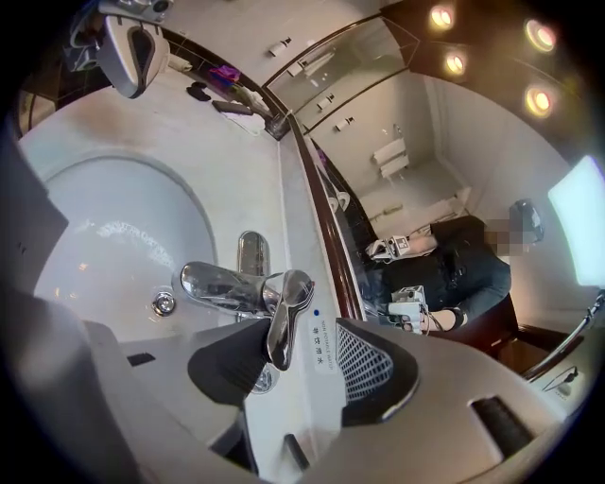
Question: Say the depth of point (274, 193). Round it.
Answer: About 41 centimeters.

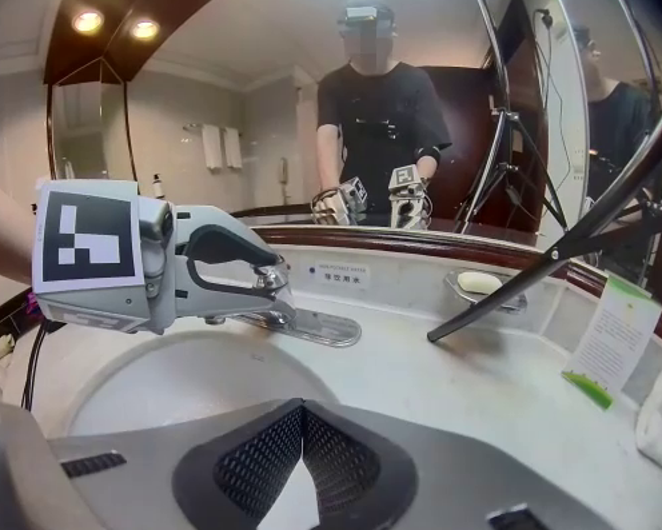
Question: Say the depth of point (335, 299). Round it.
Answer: About 37 centimeters.

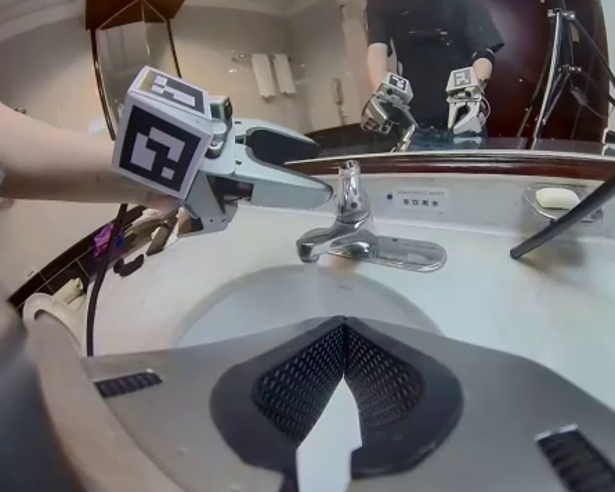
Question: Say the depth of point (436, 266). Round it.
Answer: About 26 centimeters.

